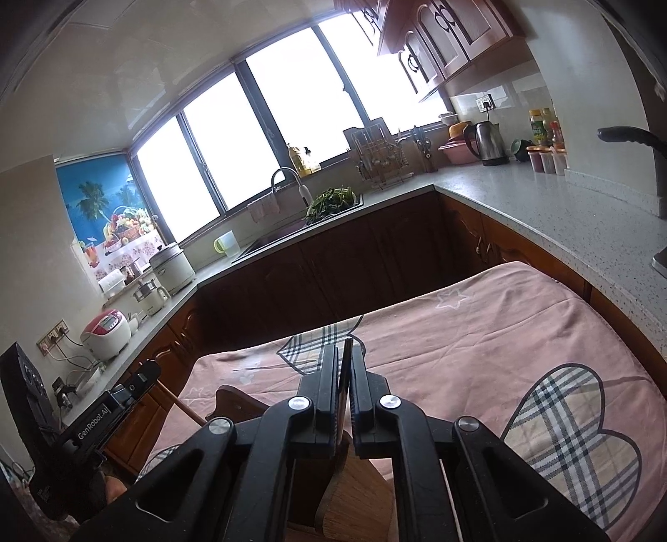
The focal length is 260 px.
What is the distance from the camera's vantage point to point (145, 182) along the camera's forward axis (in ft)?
5.826

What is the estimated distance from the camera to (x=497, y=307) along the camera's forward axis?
13.54 inches

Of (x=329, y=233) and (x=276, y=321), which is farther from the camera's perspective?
(x=276, y=321)

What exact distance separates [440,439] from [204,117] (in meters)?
2.384

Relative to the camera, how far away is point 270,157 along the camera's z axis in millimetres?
1732

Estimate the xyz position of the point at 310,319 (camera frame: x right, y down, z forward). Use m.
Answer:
(-0.159, 0.186, 1.433)

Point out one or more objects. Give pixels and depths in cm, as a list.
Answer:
- pink cloth (479,346): 30.5 cm

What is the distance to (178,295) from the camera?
1.395 metres

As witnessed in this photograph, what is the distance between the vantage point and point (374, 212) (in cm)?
113.7

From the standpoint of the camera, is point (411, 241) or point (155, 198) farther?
point (155, 198)

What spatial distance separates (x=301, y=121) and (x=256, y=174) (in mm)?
542

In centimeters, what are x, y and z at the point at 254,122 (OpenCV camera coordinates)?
(-64.6, -125.2, 160.4)

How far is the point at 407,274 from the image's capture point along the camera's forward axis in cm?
126.3

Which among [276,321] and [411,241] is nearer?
[411,241]

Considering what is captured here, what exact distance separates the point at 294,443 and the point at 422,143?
5.172ft

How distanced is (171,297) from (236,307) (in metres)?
0.483

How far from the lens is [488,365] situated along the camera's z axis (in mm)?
272

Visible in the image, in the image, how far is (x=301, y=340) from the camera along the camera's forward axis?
502mm
